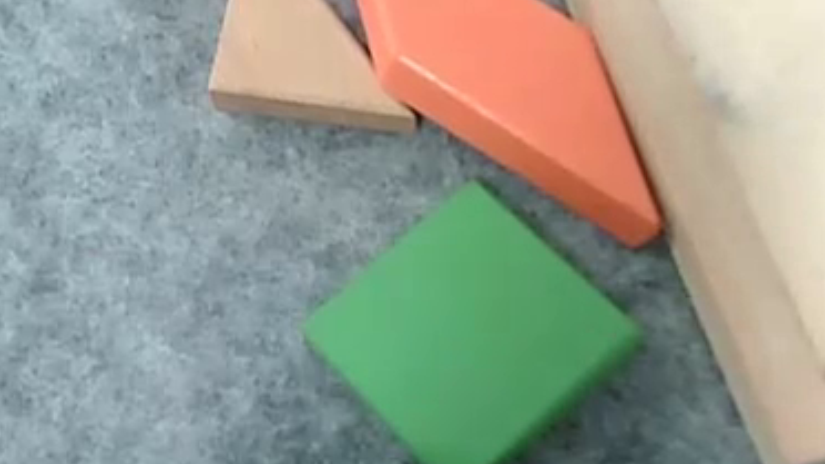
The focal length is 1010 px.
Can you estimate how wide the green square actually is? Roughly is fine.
About 33mm

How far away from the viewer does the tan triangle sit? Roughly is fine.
About 155mm

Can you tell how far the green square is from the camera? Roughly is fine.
About 136mm

